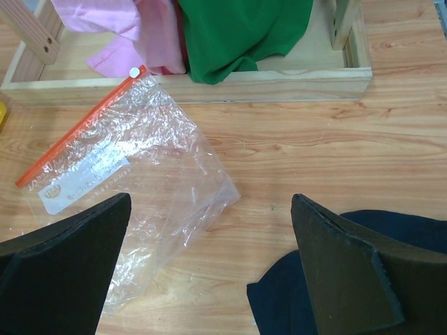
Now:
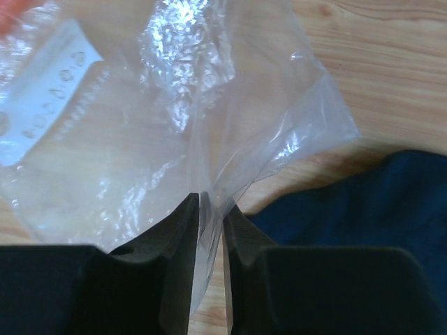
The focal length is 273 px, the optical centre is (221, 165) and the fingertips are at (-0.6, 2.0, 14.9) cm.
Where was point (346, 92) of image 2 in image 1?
[302, 185]
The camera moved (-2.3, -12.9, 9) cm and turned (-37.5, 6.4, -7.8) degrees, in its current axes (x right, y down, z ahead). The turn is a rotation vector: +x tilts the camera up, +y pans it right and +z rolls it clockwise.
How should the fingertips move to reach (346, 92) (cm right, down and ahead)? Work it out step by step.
In image 1: (302, 185)
Lens distortion: small
Without the rotation = (302, 185) rotated by (37.5, -6.4, 7.8) degrees = (290, 0)
Shift in y = 0 − 92 = -92 px
Pixels from centre = 0 − 165 = -165 px
Depth = (focal length × move down − pixels from centre × move ahead) / shift = (273 × (-12.9) − (-165) × 9) / (-92) = (-3521.7 − (-1485)) / (-92) = -2036.7 / (-92) = 22.1 cm
Right of the camera = (x − centre x) × depth / focal length = (346 − 221) × 22.1 / 273 = 10.1 cm
Down from the camera = (y − centre y) × depth / focal length = (92 − 165) × 22.1 / 273 = -5.9 cm
Offset = (right, down, depth) − fingertips = (10.1, -5.9, 22.1) − (-0.6, 2.0, 14.9) = (10.7, -7.9, 7.2) cm
Between the fingers? no
